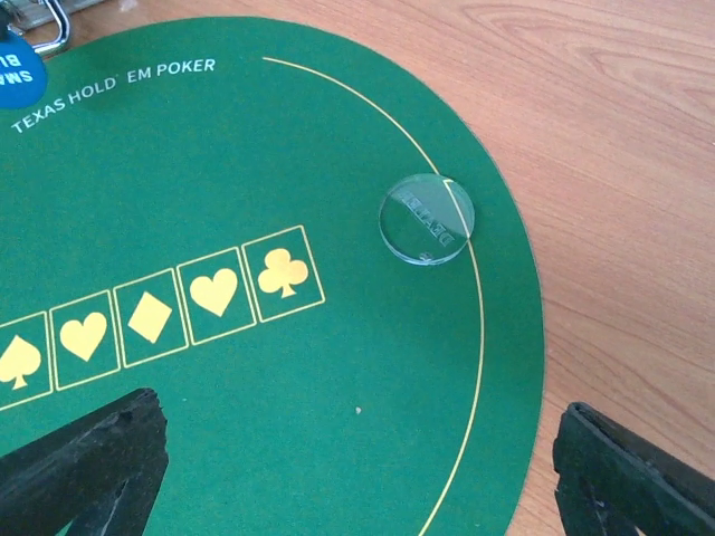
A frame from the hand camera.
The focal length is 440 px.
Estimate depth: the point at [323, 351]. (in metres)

0.265

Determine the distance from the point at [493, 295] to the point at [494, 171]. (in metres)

0.085

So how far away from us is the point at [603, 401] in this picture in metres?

0.245

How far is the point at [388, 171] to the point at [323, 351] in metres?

0.127

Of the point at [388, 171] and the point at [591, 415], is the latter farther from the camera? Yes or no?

No

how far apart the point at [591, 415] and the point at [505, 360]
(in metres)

0.177

